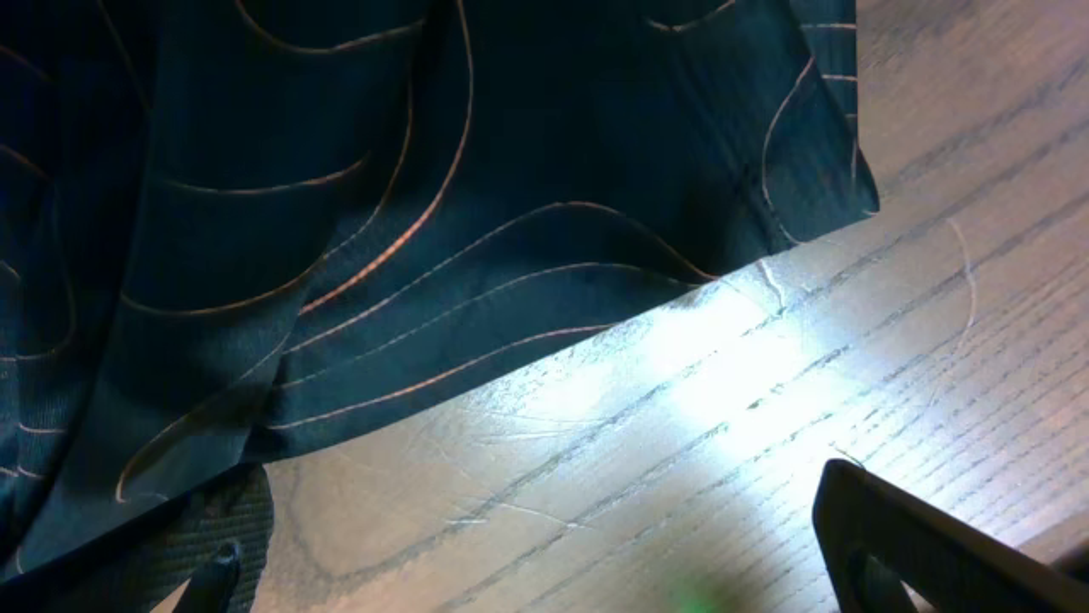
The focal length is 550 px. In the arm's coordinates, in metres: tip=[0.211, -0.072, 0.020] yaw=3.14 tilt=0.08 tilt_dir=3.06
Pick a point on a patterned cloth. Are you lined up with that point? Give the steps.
Patterned cloth: at (349, 196)
Going straight down, the gripper lands at: (526, 392)
Gap right in the image ~ -0.028 m
Gap up in the image ~ 0.051 m
Image right, in the arm's axes = (cos(yaw), sin(yaw)) = (cos(3.14), sin(3.14)) = (-1.000, 0.002)
Image up, in the arm's axes = (-sin(yaw), cos(yaw)) = (-0.002, -1.000)
Move = gap right * image right + gap up * image up = -0.028 * (-1.000, 0.002) + 0.051 * (-0.002, -1.000) = (0.028, -0.051) m
New position = tip + move = (0.211, -0.072) + (0.028, -0.051) = (0.239, -0.123) m
Length of the move = sqrt(0.028**2 + (-0.051)**2) = 0.058 m
Lined up (within 0.02 m)? 0.058 >= 0.02, so no
